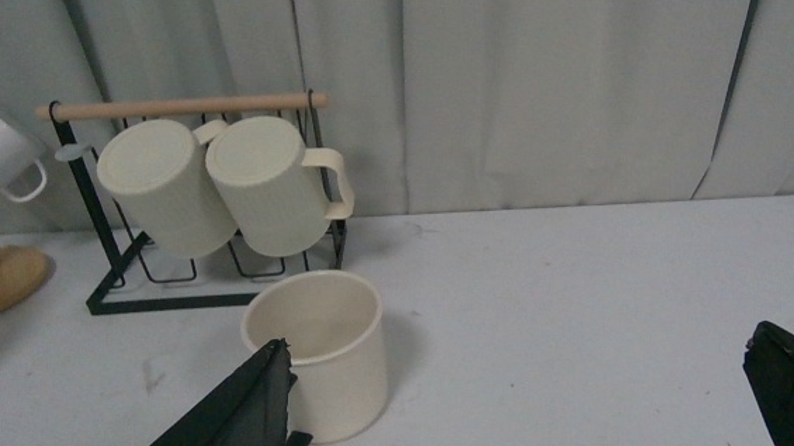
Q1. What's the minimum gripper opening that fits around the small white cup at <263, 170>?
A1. 93 millimeters

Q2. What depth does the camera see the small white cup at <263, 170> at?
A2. 420 millimeters

